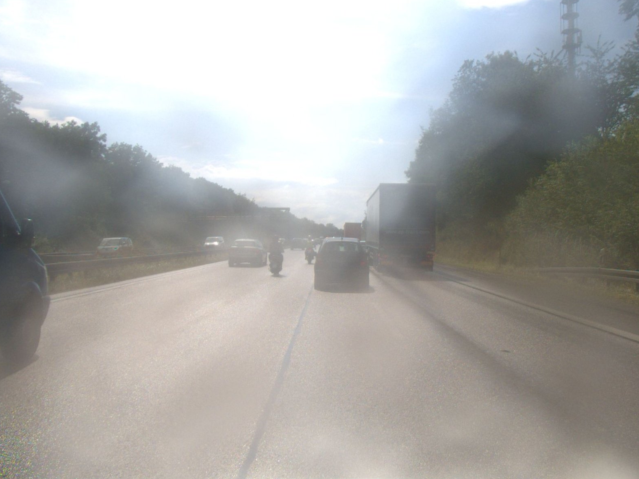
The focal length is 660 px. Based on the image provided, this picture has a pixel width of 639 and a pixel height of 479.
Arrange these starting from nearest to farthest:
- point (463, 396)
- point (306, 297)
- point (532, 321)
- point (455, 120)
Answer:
point (463, 396)
point (532, 321)
point (306, 297)
point (455, 120)

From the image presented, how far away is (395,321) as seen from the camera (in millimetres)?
12372

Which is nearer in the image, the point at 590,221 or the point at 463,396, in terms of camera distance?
the point at 463,396

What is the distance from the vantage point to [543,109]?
49.7 metres

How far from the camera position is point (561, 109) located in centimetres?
5244

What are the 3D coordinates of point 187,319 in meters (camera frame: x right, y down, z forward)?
(-2.47, 1.43, 12.42)

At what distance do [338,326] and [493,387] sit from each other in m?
5.21

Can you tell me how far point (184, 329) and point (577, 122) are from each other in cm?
4352

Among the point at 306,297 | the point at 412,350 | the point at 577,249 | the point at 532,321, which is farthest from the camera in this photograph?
the point at 577,249

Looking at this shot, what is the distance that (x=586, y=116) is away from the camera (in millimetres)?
45724

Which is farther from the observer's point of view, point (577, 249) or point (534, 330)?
point (577, 249)

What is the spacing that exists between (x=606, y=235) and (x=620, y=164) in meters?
3.25

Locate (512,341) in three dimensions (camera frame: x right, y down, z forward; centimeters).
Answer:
(298, 150, 1005)

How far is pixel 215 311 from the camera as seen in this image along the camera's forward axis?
540 inches

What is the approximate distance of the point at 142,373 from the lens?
7.58 metres

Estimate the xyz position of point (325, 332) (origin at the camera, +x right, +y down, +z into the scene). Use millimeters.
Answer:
(98, 1475, 10977)

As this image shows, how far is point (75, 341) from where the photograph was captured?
9770 millimetres

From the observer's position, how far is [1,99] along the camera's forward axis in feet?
234

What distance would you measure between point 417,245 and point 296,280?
6964 millimetres

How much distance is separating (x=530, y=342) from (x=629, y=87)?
129 ft

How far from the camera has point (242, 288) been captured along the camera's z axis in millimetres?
20122

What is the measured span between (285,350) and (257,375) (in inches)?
68.4

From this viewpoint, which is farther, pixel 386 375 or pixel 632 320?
pixel 632 320
